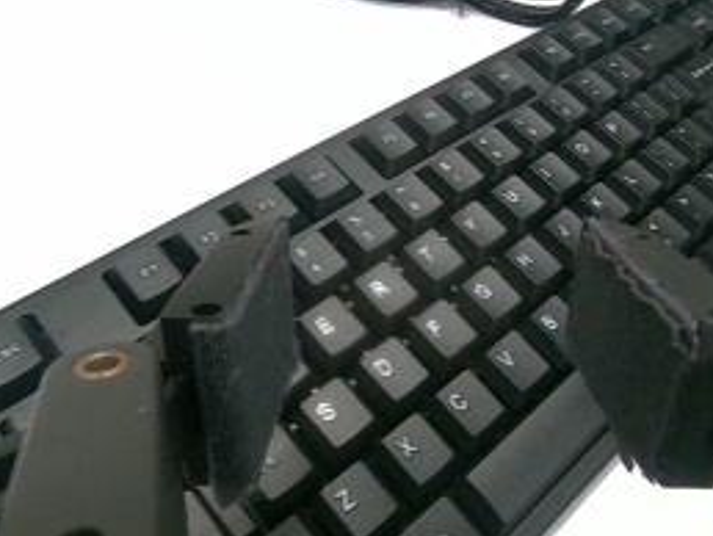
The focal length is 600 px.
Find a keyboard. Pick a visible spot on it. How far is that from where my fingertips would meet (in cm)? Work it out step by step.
Where the fingertips would meet: at (419, 294), depth ≈ 10.8 cm
Keyboard: at (692, 114), depth ≈ 22.7 cm
Forward = object depth - fingertip depth = 22.7 - 10.8 = 11.9 cm
Right of the fingertips ≈ 10.9 cm
Down from the fingertips ≈ -7.4 cm
Distance = √(forward² + right² + down²) = √(11.9² + 10.9² + (-7.4)²) = 17.8 cm
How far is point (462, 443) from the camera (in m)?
0.15
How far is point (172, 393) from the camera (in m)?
0.08
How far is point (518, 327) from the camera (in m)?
0.17
